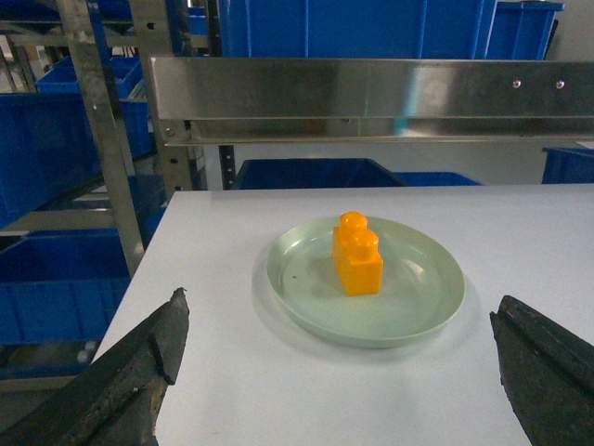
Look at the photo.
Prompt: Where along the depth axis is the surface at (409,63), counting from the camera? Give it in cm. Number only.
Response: 44.6

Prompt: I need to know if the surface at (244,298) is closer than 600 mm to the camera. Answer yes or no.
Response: yes

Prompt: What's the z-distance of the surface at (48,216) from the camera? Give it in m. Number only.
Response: 0.626

